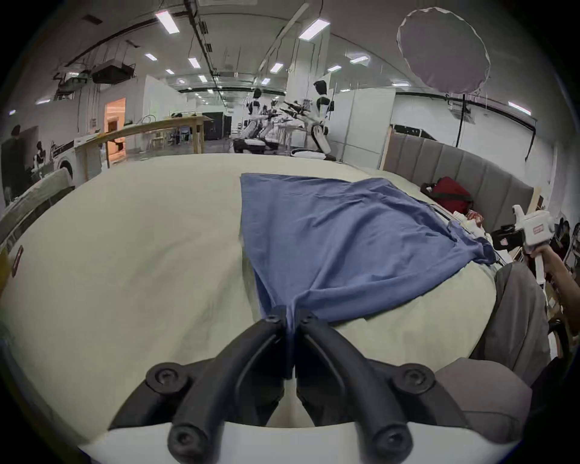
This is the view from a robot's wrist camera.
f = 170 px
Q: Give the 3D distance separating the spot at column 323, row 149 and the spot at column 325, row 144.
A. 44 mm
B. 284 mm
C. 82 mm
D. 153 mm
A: C. 82 mm
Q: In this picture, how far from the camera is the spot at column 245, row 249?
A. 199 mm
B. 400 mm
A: A. 199 mm
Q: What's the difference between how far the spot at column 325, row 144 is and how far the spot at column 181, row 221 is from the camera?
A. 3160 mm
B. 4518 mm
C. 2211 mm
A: C. 2211 mm
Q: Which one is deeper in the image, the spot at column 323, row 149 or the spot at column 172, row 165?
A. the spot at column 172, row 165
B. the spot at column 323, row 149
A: B. the spot at column 323, row 149
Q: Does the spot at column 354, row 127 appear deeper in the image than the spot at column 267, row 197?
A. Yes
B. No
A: A. Yes
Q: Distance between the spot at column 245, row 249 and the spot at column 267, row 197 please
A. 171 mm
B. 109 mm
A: A. 171 mm
